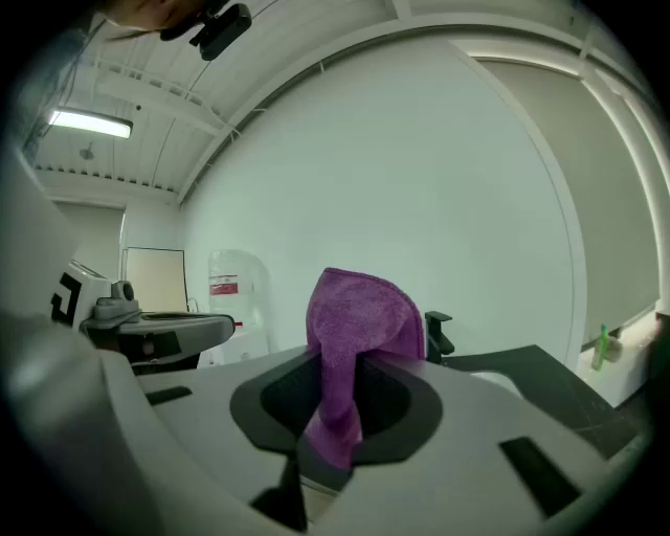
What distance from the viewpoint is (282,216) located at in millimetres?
860

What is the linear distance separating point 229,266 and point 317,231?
550mm

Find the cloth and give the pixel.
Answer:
[355,335]

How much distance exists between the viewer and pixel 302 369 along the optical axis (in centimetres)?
7.2

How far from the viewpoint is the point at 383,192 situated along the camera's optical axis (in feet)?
1.947

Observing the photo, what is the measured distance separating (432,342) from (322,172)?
0.866m

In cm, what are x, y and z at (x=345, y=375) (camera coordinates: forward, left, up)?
(8.4, -0.6, -6.6)

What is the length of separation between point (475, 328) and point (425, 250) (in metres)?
0.332

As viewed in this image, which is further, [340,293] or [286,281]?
[286,281]

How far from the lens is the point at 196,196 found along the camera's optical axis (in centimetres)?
185.1

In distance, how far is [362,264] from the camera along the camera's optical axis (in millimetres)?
628

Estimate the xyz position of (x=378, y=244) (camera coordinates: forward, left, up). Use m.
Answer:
(0.599, -0.163, 0.086)

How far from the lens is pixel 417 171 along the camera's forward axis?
531 millimetres

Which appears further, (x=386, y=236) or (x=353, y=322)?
(x=386, y=236)

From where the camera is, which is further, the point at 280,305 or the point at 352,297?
the point at 280,305

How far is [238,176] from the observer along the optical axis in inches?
46.34

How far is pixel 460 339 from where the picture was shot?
0.446 meters

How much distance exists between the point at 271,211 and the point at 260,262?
0.322m
